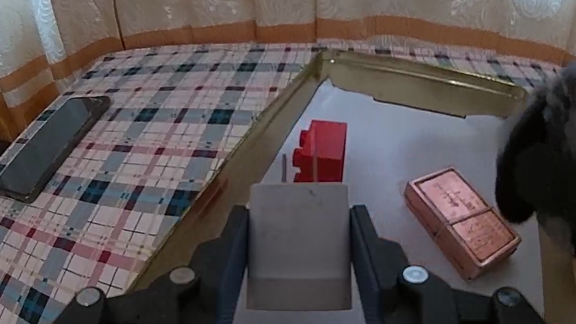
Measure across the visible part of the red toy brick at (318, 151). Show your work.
Physical size ≈ 2.3 cm
Opposite edges: (294, 150), (344, 154)
Apparent size = √((344 − 294)² + (154 − 150)²) = 50 px
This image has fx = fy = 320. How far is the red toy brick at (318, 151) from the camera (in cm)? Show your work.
Depth = focal length × physical size ÷ apparent size = 320 × 2.3 ÷ 50 = 14.7 cm
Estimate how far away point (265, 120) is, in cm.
20.4
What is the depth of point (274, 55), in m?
0.404
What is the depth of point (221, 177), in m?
0.162
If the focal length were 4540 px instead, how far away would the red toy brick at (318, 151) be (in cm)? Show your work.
Depth = focal length × physical size ÷ apparent size = 4540 × 2.3 ÷ 50 = 208.8 cm
